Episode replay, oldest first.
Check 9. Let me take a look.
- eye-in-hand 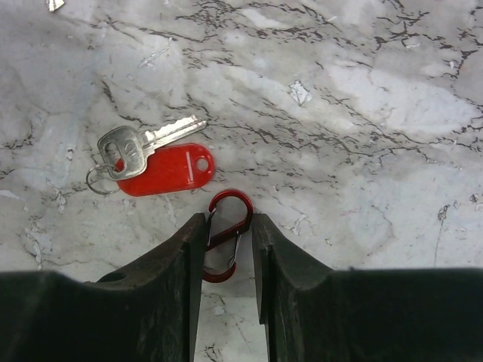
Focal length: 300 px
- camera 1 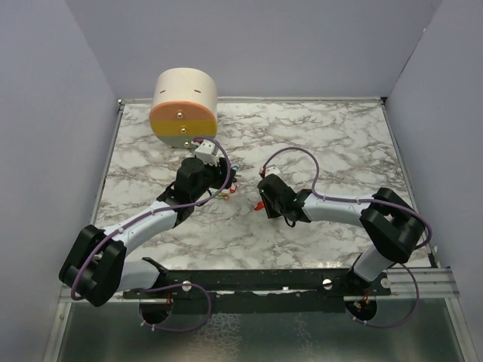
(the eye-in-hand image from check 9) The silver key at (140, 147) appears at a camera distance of 5.6 inches.
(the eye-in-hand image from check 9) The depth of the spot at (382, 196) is 6.0 inches.
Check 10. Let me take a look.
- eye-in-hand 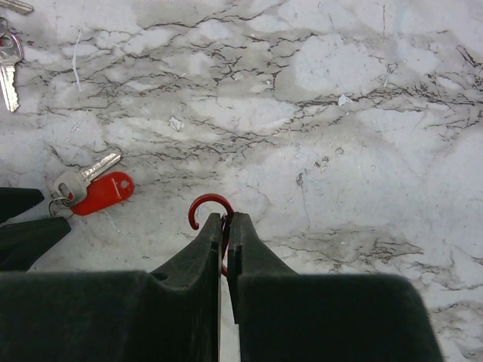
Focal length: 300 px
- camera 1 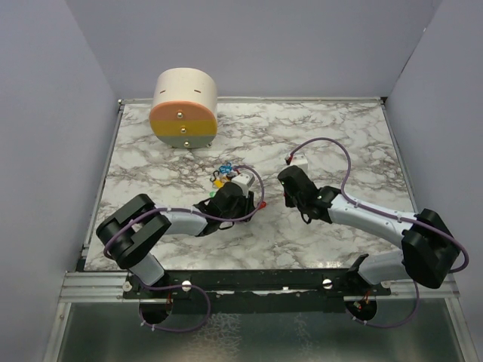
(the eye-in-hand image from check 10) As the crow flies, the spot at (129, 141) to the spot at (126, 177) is 1.0 inches.
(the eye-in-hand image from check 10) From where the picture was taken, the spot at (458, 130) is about 8.7 inches away.
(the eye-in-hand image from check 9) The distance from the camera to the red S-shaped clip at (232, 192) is 5.9 inches.
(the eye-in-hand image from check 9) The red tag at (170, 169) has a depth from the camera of 5.7 inches.
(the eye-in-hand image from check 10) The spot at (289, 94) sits 8.5 inches from the camera.
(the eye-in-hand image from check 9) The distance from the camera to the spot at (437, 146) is 5.8 inches.
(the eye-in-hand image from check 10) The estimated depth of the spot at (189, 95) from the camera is 8.4 inches.
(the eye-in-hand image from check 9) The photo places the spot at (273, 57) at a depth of 5.4 inches.
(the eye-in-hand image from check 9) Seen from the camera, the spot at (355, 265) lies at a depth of 6.3 inches.
